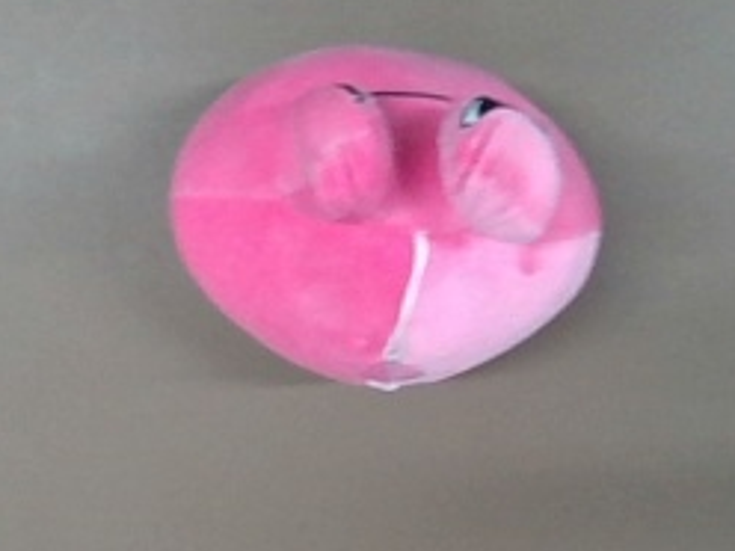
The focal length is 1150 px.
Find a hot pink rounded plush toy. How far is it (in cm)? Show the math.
Location: (386, 214)
Edges: (269, 68), (496, 353)
Apparent size = √((496 − 269)² + (353 − 68)²) = 364 px
Real size ≈ 15.8 cm
Depth = focal length × real size ÷ apparent size = 1150 × 15.8 ÷ 364 = 49.9 cm
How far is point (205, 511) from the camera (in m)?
0.621
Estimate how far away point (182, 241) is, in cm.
51.4
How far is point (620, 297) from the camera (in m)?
0.591
